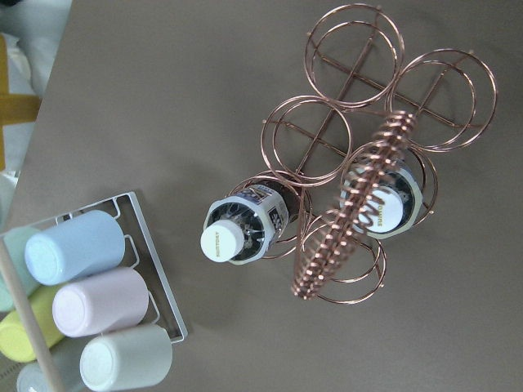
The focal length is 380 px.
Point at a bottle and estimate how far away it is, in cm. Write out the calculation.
Pixel: (248, 220)
Endpoints: (235, 193), (263, 254)
Span in pixels = √((263 − 235)² + (254 − 193)²) = 67 px
Real span ≈ 6.3 cm
Distance from the camera = focal length × real span ÷ span in pixels = 380 × 6.3 ÷ 67 = 35.7 cm
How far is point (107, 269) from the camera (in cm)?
44.9
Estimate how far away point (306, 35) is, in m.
0.43
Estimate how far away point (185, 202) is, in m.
0.50
